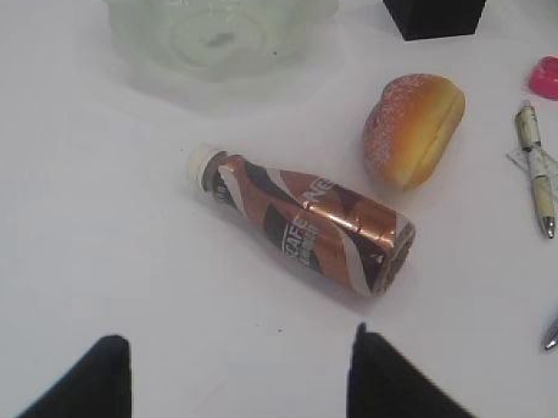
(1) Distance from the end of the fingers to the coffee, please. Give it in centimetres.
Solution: Roughly 26.7 cm.
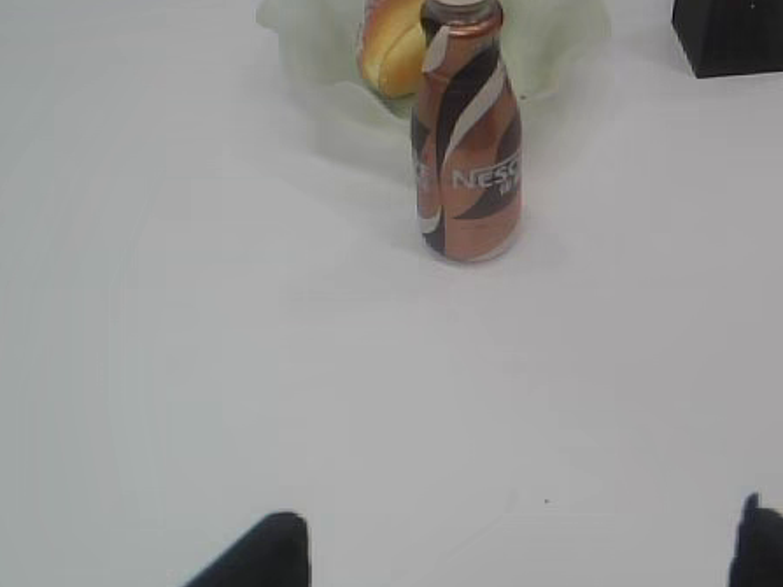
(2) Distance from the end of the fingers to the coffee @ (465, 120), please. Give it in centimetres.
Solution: Roughly 32.1 cm.
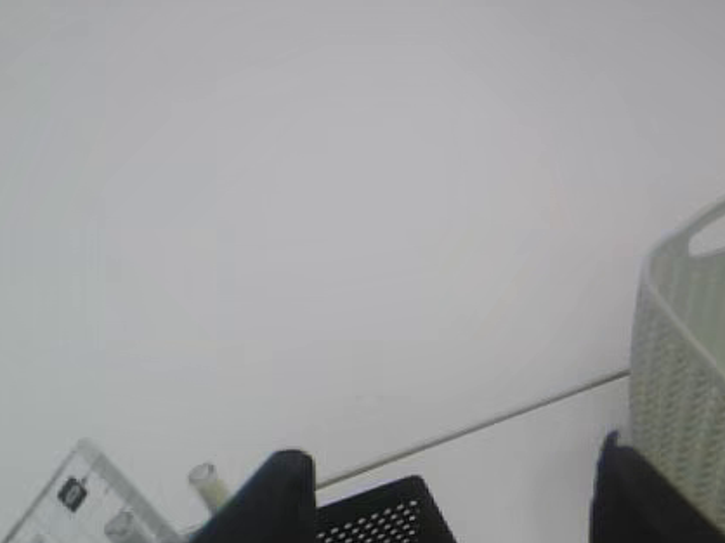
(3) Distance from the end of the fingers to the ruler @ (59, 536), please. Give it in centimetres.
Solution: Roughly 7.7 cm.
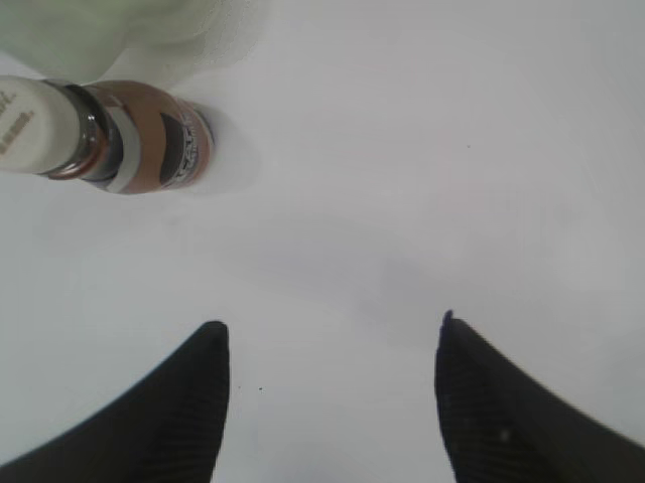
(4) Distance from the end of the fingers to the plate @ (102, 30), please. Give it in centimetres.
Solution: Roughly 28.3 cm.
